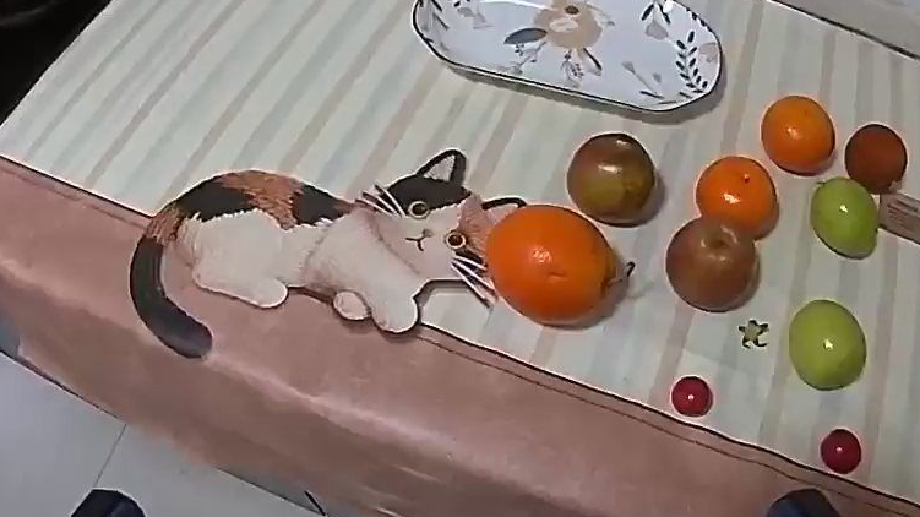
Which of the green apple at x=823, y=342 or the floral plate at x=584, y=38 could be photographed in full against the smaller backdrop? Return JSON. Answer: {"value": "the green apple"}
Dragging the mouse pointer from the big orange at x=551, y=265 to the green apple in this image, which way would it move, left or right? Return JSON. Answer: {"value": "right"}
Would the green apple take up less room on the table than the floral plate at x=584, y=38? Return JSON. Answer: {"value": "yes"}
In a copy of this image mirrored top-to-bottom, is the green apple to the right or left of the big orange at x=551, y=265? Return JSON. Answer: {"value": "right"}
